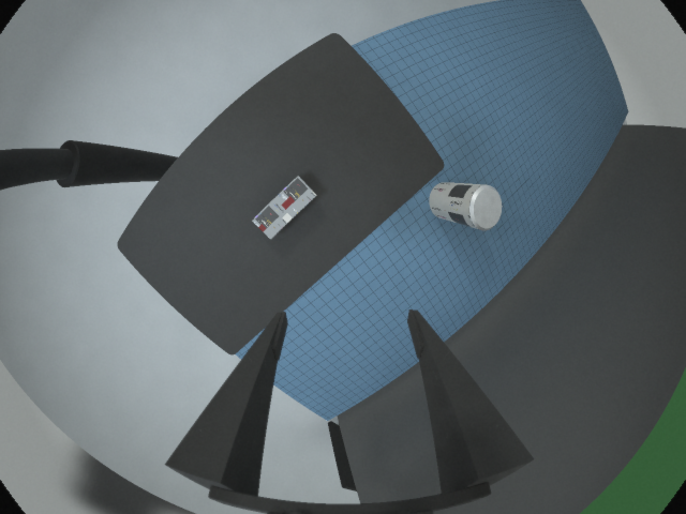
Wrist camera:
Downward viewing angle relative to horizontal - 70 deg
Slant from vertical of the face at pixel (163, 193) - 90 deg
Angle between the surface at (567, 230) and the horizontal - 90 deg
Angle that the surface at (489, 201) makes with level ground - 0 deg
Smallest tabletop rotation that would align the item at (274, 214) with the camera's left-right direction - 42 deg
